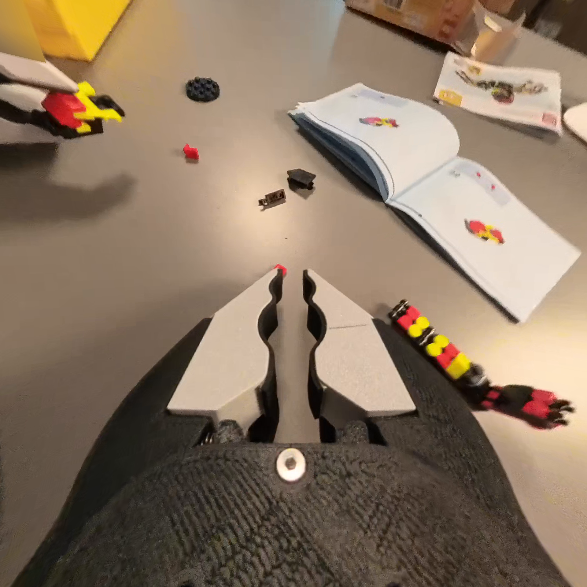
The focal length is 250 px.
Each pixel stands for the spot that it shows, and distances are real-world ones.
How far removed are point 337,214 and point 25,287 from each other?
0.717 feet

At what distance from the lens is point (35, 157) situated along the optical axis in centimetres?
19.4

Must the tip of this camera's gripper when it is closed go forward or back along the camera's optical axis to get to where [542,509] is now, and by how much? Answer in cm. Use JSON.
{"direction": "back", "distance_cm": 1.9}

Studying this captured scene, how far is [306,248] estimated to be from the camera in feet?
0.61

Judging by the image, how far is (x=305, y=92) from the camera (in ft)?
0.85

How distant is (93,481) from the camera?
5.1 cm

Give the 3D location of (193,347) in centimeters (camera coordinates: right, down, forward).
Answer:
(-3.4, 1.8, 8.3)

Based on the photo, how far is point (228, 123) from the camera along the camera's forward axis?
23.0 cm

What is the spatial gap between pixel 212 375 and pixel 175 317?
0.10 meters

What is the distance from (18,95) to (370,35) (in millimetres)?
378

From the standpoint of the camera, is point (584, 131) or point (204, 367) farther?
point (584, 131)

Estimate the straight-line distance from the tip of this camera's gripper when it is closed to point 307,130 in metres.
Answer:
0.17

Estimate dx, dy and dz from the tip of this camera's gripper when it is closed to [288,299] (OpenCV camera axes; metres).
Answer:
(-0.003, 0.018, 0.016)

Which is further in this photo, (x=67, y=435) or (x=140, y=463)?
(x=67, y=435)

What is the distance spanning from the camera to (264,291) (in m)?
0.11

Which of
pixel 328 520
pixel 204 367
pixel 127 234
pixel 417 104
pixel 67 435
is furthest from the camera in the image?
pixel 417 104

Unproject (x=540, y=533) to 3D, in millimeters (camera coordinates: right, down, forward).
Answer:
(130, 126, 130)

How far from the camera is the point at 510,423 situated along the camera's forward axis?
150 millimetres

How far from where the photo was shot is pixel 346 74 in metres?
0.28

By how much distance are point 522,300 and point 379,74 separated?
0.939 ft

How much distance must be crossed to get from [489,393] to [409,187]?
168 millimetres

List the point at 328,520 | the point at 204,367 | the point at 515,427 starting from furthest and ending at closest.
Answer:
the point at 515,427
the point at 204,367
the point at 328,520

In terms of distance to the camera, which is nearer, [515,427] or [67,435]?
[67,435]

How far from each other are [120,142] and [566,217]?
398mm

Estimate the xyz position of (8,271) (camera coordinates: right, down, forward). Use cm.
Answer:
(-18.4, -1.4, 15.9)

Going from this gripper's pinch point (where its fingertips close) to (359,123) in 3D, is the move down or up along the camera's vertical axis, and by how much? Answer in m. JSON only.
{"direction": "up", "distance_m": 0.137}

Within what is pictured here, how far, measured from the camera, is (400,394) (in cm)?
6.8
